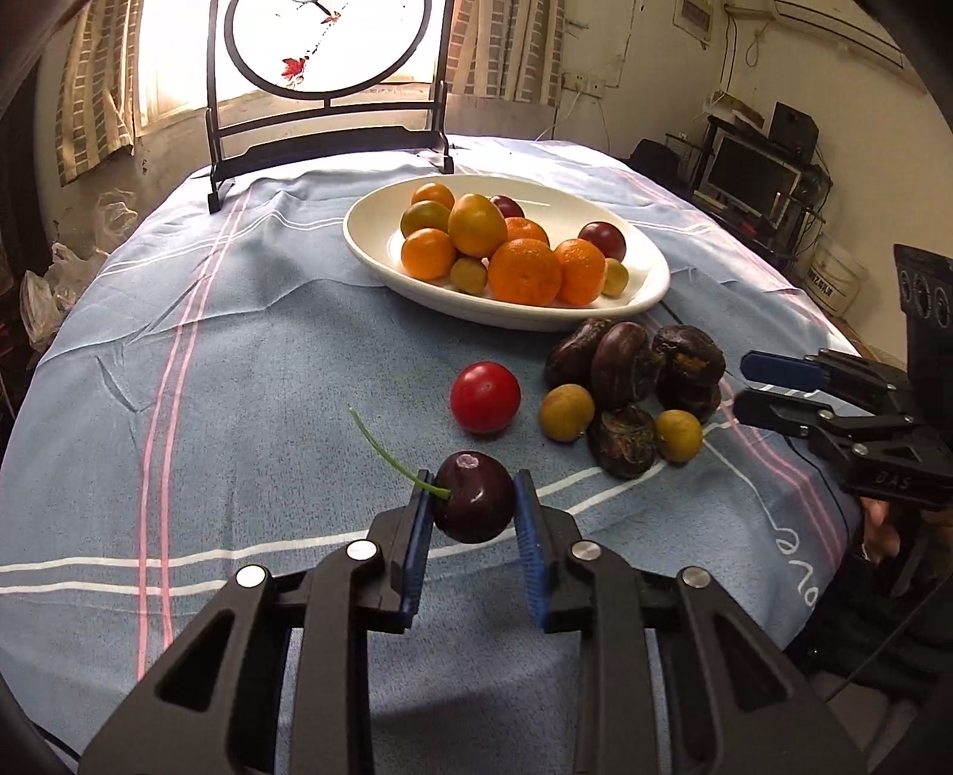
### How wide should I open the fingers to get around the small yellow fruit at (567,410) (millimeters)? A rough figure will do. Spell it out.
Twenty-seven millimetres

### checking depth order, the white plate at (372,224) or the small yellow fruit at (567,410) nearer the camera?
The small yellow fruit

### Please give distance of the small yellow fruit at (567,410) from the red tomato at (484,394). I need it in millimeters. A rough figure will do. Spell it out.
Thirty-eight millimetres

